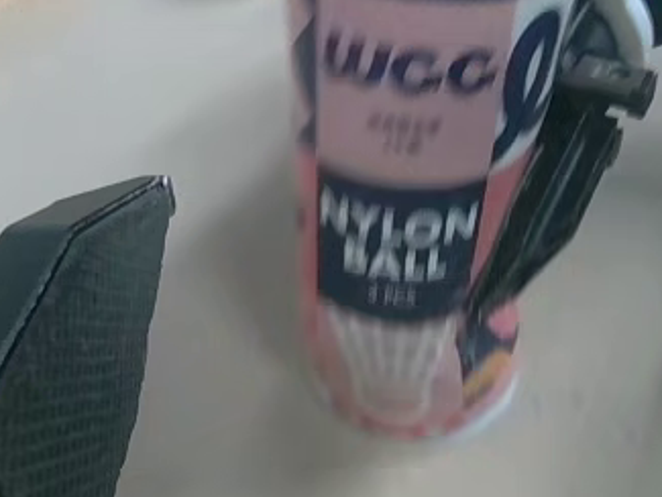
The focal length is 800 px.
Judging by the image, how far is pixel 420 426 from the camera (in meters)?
0.229

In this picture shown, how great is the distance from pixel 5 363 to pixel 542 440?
0.636ft

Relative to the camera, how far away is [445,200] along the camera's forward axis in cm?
17.8

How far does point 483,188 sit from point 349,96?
0.124 feet

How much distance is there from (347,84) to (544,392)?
127 mm

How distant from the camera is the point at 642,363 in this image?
25.3 centimetres

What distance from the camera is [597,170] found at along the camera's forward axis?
222mm

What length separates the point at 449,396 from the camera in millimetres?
222

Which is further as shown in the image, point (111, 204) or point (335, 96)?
point (335, 96)

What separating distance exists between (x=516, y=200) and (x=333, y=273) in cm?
5.2

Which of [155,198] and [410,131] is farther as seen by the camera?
[410,131]

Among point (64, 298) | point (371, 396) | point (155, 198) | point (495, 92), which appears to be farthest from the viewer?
point (371, 396)

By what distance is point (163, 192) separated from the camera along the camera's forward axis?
0.101m

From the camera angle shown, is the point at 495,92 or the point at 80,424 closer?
the point at 80,424

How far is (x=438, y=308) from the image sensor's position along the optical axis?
0.198 metres

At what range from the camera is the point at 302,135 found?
0.186 m

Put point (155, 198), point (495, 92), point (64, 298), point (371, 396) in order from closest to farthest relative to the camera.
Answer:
point (64, 298), point (155, 198), point (495, 92), point (371, 396)

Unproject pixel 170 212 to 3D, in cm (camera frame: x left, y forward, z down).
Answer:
(2.0, 10.4, -0.5)

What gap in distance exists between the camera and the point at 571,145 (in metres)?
0.216

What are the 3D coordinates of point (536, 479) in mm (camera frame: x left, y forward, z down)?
(-57, 223, 63)

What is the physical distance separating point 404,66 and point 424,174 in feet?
0.087

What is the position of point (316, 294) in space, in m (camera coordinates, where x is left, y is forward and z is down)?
(0.003, 0.209, 0.011)

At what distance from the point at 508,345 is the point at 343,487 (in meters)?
0.060
